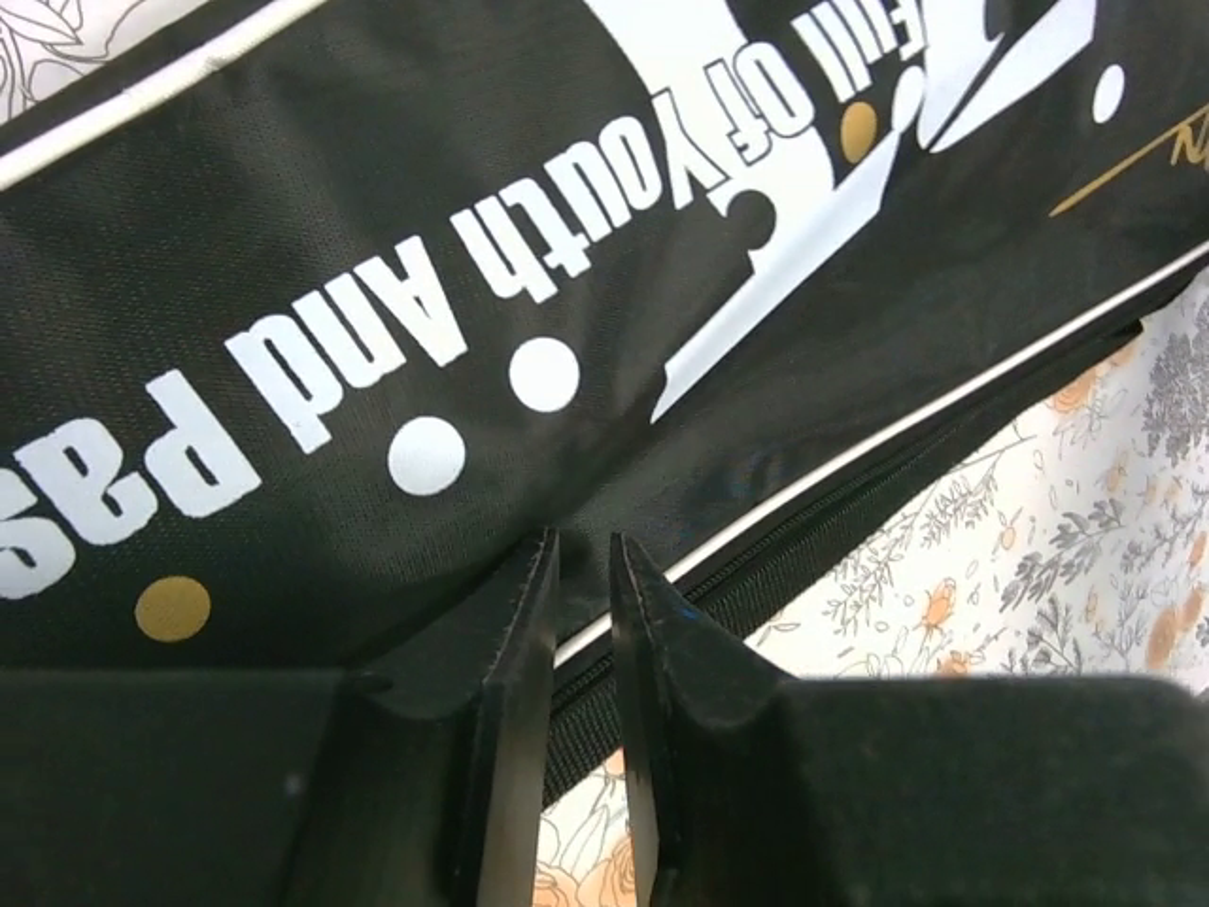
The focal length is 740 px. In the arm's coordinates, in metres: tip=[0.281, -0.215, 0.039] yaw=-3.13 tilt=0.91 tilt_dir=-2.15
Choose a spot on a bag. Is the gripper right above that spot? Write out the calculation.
Bag: at (384, 291)
Where the gripper would land: (548, 536)
Gap right in the picture: about -0.035 m
Gap up in the picture: about 0.049 m
Picture right, in the arm's axes = (cos(yaw), sin(yaw)) = (cos(-3.13), sin(-3.13)) = (-1.000, -0.012)
Picture up, in the arm's axes = (-sin(yaw), cos(yaw)) = (0.012, -1.000)
Move = gap right * picture right + gap up * picture up = -0.035 * (-1.000, -0.012) + 0.049 * (0.012, -1.000) = (0.036, -0.049) m
Target = tip + move = (0.281, -0.215) + (0.036, -0.049) = (0.317, -0.264) m
Distance to move = sqrt(0.036^2 + (-0.049)^2) = 0.061 m
Lined up (within 0.02 m)? 0.061 >= 0.02, so no
